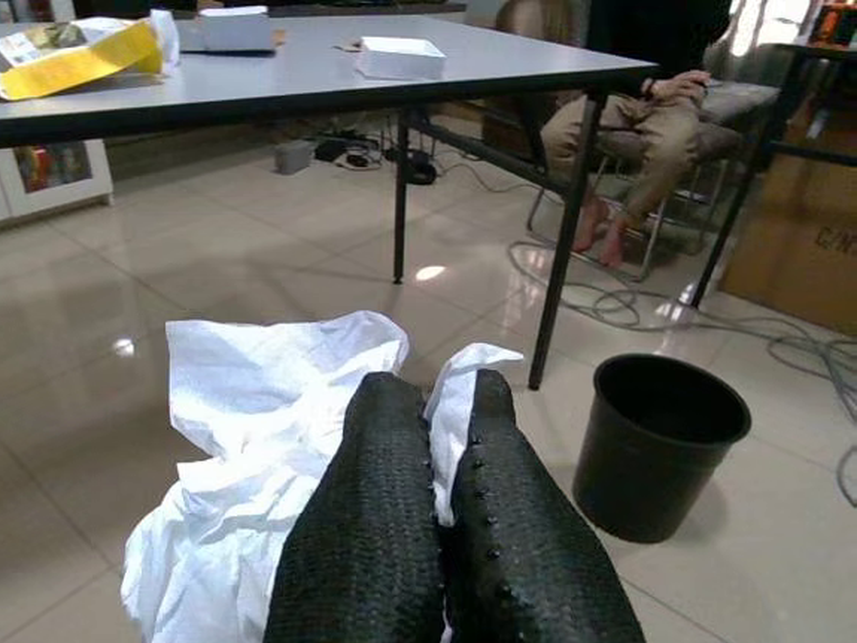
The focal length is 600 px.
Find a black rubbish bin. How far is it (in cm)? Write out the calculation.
Position in the image: (634, 485)
Opposite edges: (593, 404), (702, 484)
Apparent size = √((702 − 593)² + (484 − 404)²) = 135 px
True size ≈ 20.1 cm
Depth = focal length × true size ÷ apparent size = 600 × 20.1 ÷ 135 = 89.3 cm
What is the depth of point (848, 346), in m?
1.575
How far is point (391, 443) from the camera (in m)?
0.067
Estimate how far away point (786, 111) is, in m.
1.457
